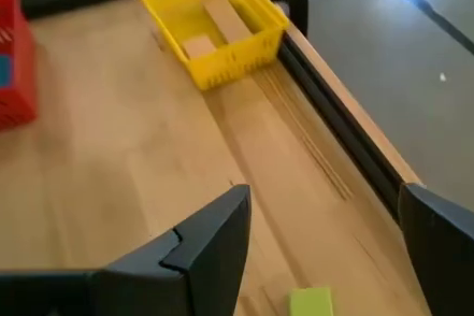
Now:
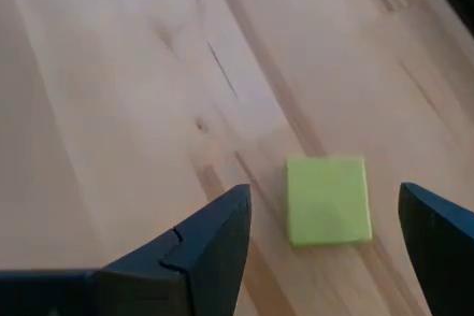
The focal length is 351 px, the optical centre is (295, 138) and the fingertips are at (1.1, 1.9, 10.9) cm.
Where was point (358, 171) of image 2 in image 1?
[327, 296]
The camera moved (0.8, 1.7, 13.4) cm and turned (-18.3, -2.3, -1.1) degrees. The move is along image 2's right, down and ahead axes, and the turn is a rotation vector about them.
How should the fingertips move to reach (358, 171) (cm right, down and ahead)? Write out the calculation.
Same point in image 1: (327, 296)
Lens distortion: small
Corrected for the turn = (327, 296) rotated by (18.3, 2.3, 1.1) degrees = (336, 175)
Parallax in x = 336 - 358 = -22 px
Pixels from centre = 336 - 295 = 41 px
Depth = (focal length * move right - pixels from centre * move ahead) / parallax = (351 * 0.8 - 41 * 13.4) / (-22) = (280.8 - 549.4) / (-22) = -268.6 / (-22) = 12.2 cm
Right of the camera = (x - centre x) * depth / focal length = (358 - 295) * 12.2 / 351 = 2.2 cm
Down from the camera = (y - centre y) * depth / focal length = (171 - 138) * 12.2 / 351 = 1.1 cm
From the fingertips = (right, down, depth) - fingertips = (2.2, 1.1, 12.2) - (1.1, 1.9, 10.9) = (1.1, -0.8, 1.3) cm
Between the fingers? maybe
